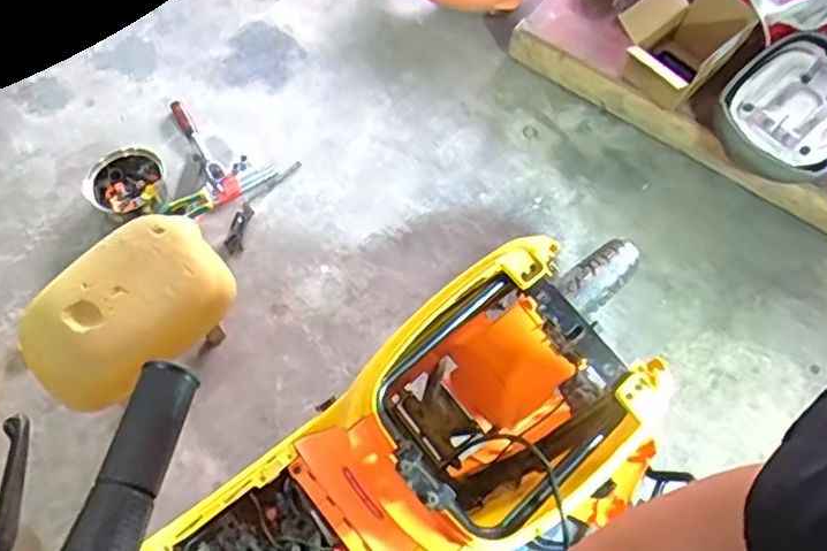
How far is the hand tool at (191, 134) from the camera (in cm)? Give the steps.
Edge pixels: (175, 100), (219, 181)
Real span across the line of sight ≈ 21.2 cm
Span in pixels = √((219 − 175)² + (181 − 100)²) = 92 px
Focal length ≈ 690 px
Depth = focal length × real span ÷ span in pixels = 690 × 21.2 ÷ 92 = 159.0 cm
